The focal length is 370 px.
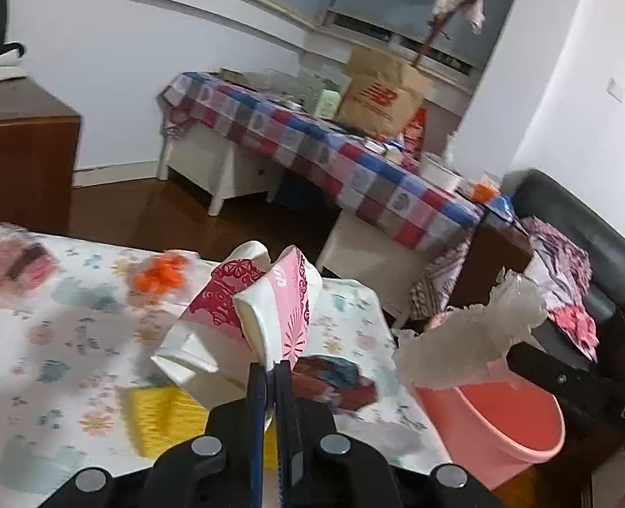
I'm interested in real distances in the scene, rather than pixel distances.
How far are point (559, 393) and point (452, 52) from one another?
1.861m

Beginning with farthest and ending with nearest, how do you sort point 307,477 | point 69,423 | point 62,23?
point 62,23, point 69,423, point 307,477

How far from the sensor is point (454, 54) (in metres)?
1.570

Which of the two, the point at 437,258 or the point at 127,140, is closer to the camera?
the point at 437,258

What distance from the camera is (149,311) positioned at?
296 mm

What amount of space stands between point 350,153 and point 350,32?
1.162 meters

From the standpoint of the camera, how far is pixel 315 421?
8.9 centimetres

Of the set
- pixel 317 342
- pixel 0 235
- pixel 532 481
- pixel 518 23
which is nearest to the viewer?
pixel 0 235

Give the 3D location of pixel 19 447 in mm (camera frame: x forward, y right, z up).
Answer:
(148, -173, -114)

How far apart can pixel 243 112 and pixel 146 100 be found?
443 millimetres

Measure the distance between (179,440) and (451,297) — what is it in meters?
1.003

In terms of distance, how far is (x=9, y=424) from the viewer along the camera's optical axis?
0.510ft

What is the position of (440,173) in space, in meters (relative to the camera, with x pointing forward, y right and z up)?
(1.226, 0.446, 0.280)

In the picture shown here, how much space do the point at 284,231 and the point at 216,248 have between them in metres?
0.413

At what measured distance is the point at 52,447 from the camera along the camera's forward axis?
16.2 cm

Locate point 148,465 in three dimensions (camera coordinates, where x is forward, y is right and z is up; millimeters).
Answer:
(187, -99, -130)

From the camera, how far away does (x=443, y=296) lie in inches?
41.45

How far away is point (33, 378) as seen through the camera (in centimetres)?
19.1

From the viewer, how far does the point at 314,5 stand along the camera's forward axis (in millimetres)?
1758

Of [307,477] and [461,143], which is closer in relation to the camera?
[307,477]

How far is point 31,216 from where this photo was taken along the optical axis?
0.457m
